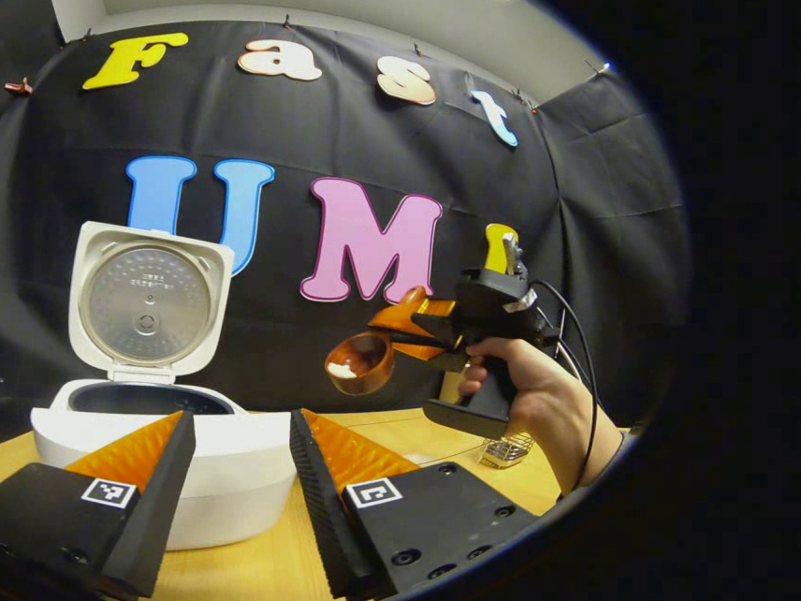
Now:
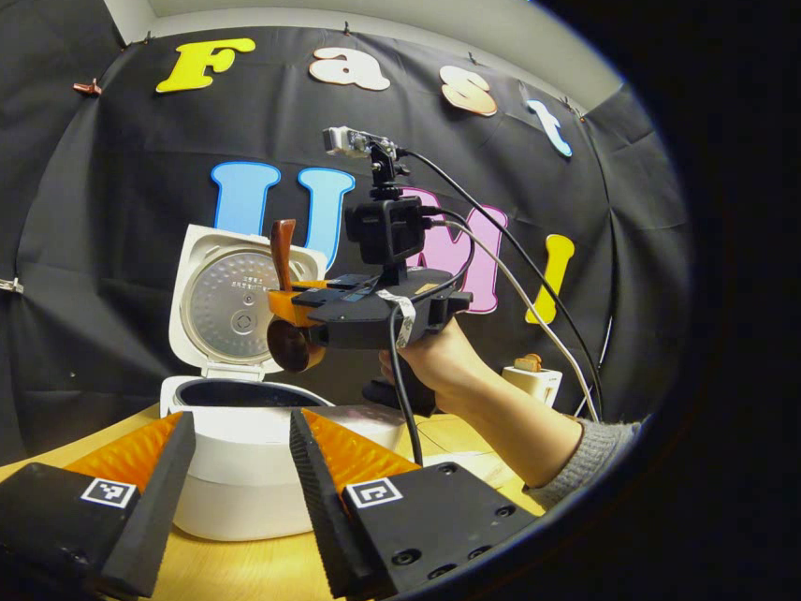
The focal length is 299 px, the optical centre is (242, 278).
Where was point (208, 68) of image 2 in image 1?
[136, 64]
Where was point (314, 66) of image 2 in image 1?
[244, 58]
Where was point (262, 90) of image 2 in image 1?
[187, 83]
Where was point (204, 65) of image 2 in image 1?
[133, 61]
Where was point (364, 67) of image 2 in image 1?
[297, 58]
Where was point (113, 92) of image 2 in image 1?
[43, 90]
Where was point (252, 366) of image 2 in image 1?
[161, 368]
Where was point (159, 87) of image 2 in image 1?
[86, 84]
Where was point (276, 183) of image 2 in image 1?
[192, 177]
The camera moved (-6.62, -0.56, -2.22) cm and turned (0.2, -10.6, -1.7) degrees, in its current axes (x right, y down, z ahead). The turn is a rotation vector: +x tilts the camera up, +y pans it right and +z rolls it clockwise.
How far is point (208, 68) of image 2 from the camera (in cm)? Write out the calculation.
Match in image 1: (136, 64)
Lens distortion: too large to triangulate
Depth by eye ≈ 68.5 cm
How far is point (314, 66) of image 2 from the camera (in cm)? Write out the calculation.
Match in image 1: (244, 58)
Lens distortion: too large to triangulate
Depth by eye ≈ 63.3 cm
